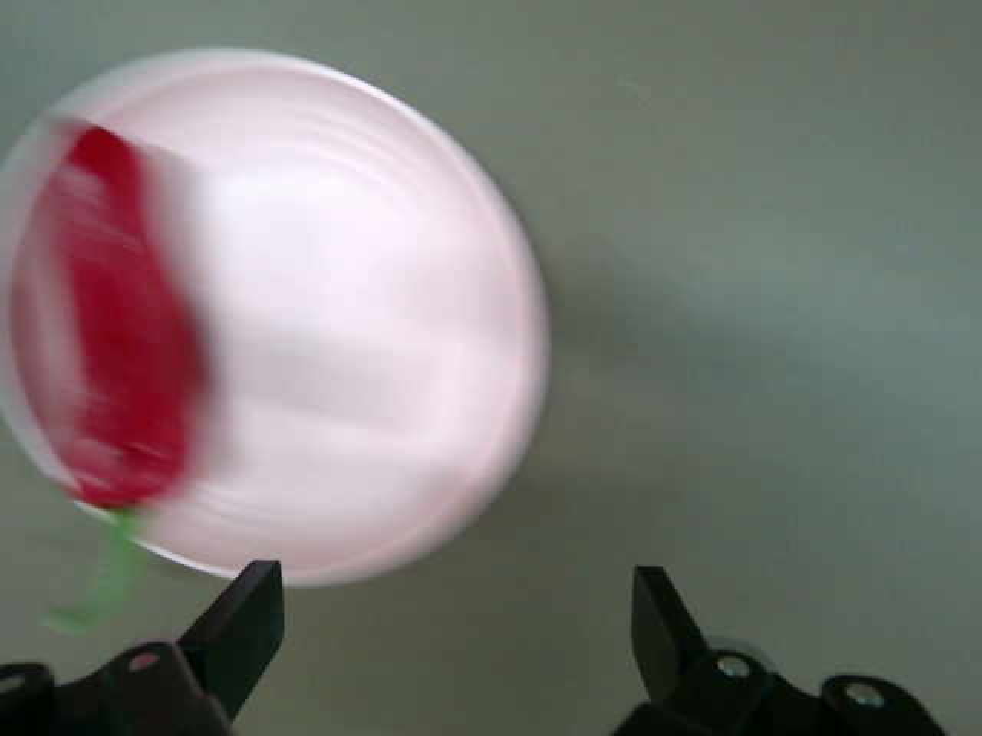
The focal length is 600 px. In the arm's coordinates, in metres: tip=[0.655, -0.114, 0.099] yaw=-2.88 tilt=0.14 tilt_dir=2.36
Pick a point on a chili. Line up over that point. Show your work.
Chili: pixel (128, 382)
Where the gripper would land: (456, 477)
Offset right in the picture ≈ -0.116 m
Offset up in the picture ≈ 0.051 m
Picture right, in the arm's axes = (cos(yaw), sin(yaw)) = (cos(-2.88), sin(-2.88)) = (-0.966, -0.259)
Picture up, in the arm's axes = (-sin(yaw), cos(yaw)) = (0.259, -0.966)
Move = offset right * picture right + offset up * picture up = -0.116 * (-0.966, -0.259) + 0.051 * (0.259, -0.966) = (0.125, -0.019) m
Target = tip + move = (0.655, -0.114) + (0.125, -0.019) = (0.780, -0.133) m
Distance to move = sqrt(0.125^2 + (-0.019)^2) = 0.126 m
Already lined up (within 0.02 m)? 0.126 >= 0.02, so no
